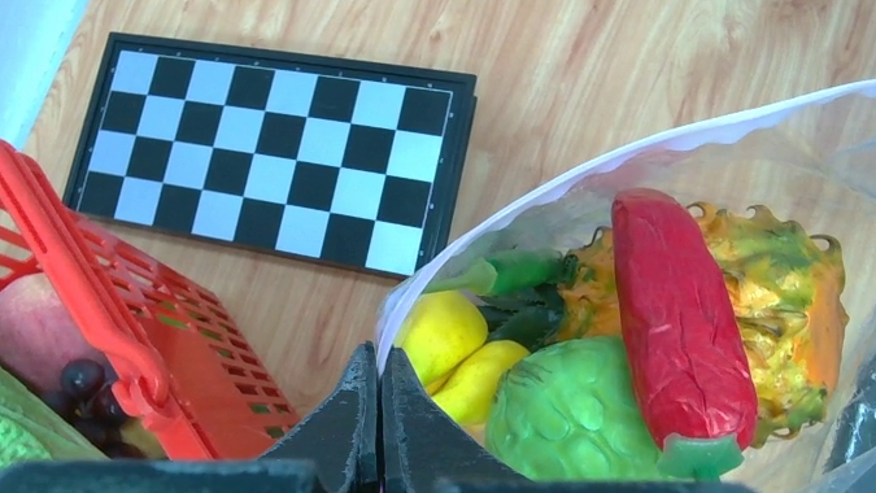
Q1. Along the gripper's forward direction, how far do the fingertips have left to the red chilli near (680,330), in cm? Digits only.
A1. 0.8

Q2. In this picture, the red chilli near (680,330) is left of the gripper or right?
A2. right

